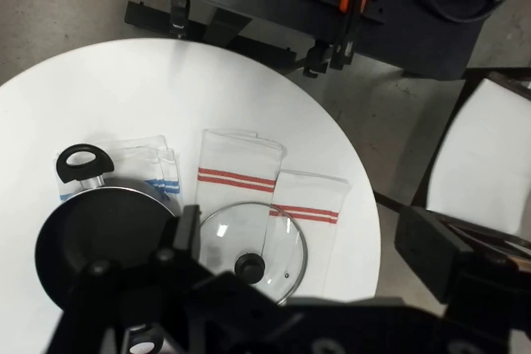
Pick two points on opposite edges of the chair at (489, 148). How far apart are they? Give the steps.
Real size ~ 48.5 cm
Edge pixels: (464, 221), (517, 67)
Apparent size = sqrt((517 - 464)**2 + (221 - 67)**2) = 163 px
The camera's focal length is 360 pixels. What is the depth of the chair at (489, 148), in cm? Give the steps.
Distance = focal length * real size / apparent size = 360 * 48.5 / 163 = 107.1 cm
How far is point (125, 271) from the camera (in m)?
0.110
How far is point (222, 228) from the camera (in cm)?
70.6
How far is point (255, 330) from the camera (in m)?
0.079
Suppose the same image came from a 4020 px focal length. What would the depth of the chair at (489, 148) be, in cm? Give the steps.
Distance = focal length * real size / apparent size = 4020 * 48.5 / 163 = 1196.1 cm
